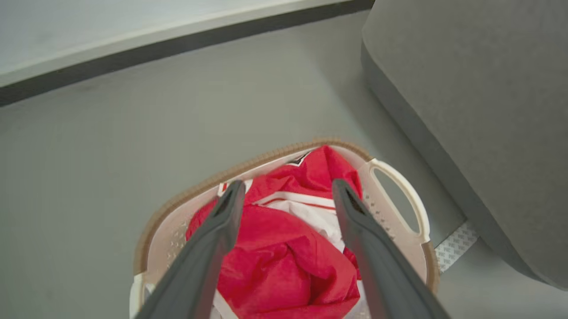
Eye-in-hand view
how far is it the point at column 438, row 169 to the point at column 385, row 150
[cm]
10.6
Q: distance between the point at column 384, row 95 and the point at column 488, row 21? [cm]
20.3
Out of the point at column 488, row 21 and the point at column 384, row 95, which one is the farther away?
point at column 384, row 95
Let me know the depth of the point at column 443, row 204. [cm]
44.4
